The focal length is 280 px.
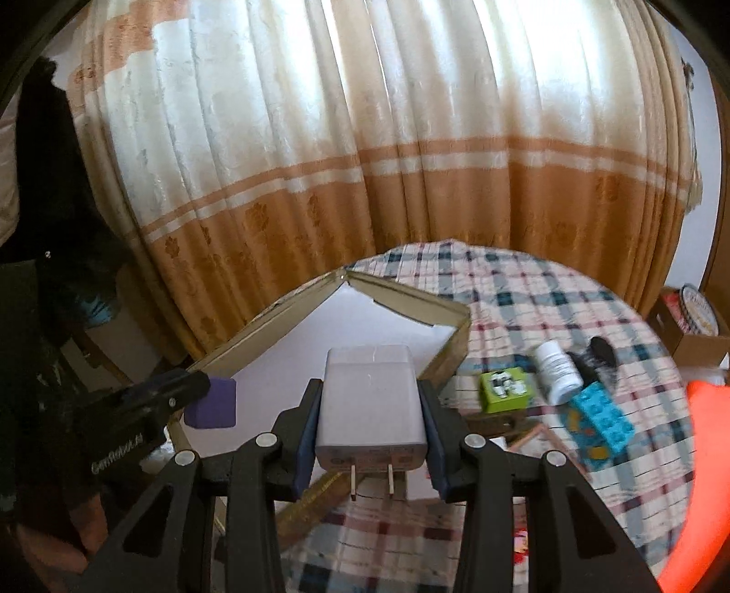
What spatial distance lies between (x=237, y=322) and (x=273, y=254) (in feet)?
1.34

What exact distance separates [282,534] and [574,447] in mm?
235

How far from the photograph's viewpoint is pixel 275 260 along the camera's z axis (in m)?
0.78

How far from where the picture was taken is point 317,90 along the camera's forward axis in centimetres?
48.2

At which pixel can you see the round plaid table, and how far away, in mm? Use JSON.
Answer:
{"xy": [548, 292], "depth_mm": 321}

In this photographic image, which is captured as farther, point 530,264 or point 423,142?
point 423,142

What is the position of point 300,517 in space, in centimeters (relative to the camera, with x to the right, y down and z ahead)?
(-4.4, 13.2, 14.4)

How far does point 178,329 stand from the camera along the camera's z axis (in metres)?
1.03

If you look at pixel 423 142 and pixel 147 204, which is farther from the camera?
pixel 147 204

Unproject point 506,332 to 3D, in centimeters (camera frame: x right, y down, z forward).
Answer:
(15.5, 2.0, 28.6)

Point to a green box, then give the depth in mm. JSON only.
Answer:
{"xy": [504, 388], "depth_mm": 205}

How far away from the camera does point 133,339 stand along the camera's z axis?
103.4 centimetres

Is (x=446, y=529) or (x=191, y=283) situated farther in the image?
(x=191, y=283)

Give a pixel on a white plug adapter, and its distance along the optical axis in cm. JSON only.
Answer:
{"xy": [371, 402], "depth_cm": 10.0}

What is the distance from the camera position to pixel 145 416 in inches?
3.51

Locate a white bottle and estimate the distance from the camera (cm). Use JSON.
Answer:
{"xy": [557, 370], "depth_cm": 20.0}

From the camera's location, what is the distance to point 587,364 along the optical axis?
20.0 cm

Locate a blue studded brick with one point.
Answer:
(602, 420)

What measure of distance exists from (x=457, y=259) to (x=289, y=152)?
0.43 m

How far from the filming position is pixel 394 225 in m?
0.63

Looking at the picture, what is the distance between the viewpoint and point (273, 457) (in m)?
0.07

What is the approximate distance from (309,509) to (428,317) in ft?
0.76

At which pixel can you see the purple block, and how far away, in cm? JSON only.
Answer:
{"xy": [212, 404], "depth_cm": 17.1}
